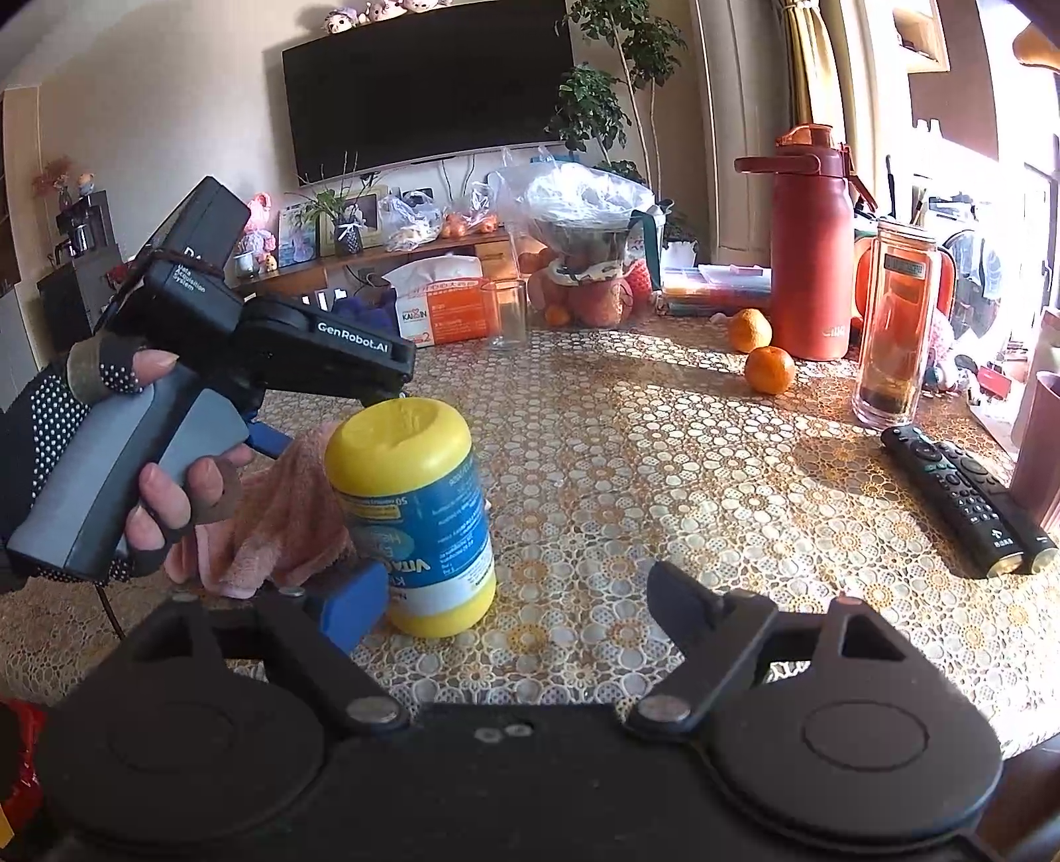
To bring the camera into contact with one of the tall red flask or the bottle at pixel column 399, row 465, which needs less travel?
The bottle.

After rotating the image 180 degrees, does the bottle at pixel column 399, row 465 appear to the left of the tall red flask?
No.

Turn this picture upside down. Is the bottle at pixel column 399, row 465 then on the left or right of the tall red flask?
Right.

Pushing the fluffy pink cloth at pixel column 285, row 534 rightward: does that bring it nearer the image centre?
Yes.

